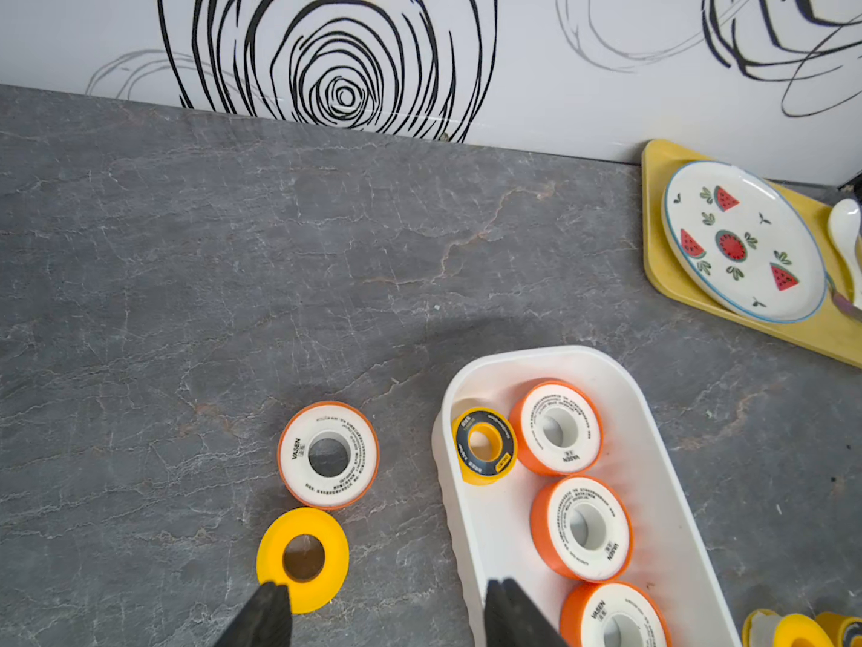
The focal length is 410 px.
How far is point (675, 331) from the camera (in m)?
0.421
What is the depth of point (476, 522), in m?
0.311
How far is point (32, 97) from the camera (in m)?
0.366
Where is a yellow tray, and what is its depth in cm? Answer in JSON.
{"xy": [835, 336], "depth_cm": 45.7}
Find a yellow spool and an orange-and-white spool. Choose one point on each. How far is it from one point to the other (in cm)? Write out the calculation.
Yellow spool: pixel (307, 520), depth: about 26.7 cm
Orange-and-white spool: pixel (553, 407), depth: about 33.2 cm
Gap in the image plane: about 19.9 cm
Depth gap = 33.2 - 26.7 = 6.5 cm
Total distance = sqrt(gap in the image plane^2 + depth gap^2) = sqrt(19.9^2 + 6.5^2) = 20.9 cm
